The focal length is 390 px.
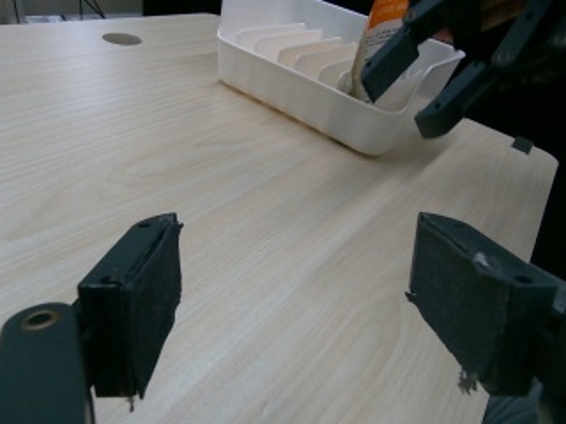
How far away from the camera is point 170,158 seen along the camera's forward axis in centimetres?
30.5

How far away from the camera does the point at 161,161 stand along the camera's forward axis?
29.8cm

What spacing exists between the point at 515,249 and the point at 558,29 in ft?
0.553

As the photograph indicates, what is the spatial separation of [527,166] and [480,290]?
44.4cm

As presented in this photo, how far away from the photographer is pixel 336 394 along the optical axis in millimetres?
182

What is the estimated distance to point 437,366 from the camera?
8.16 inches

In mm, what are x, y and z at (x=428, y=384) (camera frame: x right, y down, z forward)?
(74, 88, 198)

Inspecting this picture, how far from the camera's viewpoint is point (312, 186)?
12.51 inches

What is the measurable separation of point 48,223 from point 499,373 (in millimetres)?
236

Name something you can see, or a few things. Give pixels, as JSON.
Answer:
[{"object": "bin", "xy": [317, 71]}, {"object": "pouch", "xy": [382, 15]}]

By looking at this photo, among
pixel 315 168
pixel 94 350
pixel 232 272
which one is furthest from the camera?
pixel 315 168

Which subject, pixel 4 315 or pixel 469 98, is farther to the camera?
pixel 469 98

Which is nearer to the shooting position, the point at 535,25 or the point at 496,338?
the point at 496,338

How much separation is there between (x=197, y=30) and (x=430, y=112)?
496 mm

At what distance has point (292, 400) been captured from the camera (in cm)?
17.5

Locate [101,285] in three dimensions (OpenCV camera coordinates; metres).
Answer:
(-0.032, 0.013, 0.065)

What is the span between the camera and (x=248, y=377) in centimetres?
17.9

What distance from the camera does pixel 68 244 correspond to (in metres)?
0.214
